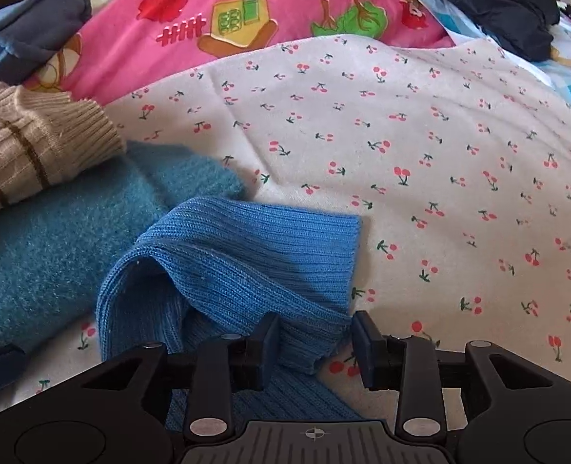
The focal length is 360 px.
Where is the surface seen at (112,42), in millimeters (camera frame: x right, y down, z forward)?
(-175, -186, 296)

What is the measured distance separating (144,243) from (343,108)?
0.208 meters

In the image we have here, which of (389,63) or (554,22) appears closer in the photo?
(389,63)

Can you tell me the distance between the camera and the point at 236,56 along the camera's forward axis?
319 mm

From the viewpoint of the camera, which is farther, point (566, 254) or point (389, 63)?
point (389, 63)

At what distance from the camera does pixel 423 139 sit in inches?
10.68

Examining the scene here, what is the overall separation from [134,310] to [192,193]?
0.263 feet

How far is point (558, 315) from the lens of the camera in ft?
0.563

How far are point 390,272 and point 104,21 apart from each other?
13.83 inches

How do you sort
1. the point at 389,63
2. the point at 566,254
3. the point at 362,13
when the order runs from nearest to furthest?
the point at 566,254 → the point at 389,63 → the point at 362,13

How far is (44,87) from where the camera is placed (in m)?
0.274

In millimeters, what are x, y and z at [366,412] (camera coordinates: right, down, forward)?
(35, 80, 144)

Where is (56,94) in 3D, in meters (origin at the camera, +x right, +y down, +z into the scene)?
(-0.156, -0.091, 0.198)

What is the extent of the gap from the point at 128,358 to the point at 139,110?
10.59 inches

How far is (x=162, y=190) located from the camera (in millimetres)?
199

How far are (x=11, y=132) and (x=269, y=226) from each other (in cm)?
15.2

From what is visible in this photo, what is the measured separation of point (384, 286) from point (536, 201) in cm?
16.2

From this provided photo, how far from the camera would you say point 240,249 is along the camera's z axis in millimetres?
175

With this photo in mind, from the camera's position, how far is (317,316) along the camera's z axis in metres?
0.157

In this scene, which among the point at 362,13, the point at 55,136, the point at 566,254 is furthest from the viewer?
the point at 362,13

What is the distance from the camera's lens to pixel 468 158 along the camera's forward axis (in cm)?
26.1

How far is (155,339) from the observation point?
0.491 feet
